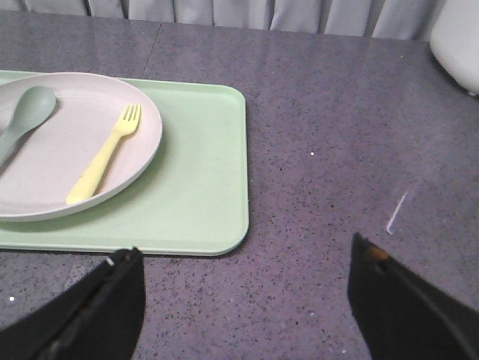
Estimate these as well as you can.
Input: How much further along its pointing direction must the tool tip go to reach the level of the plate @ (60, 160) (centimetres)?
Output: 26.7 cm forward.
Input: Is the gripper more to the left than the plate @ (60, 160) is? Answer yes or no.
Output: No
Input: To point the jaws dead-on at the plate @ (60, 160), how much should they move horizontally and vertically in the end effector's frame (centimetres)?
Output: 18.9 cm left, 5.5 cm down.
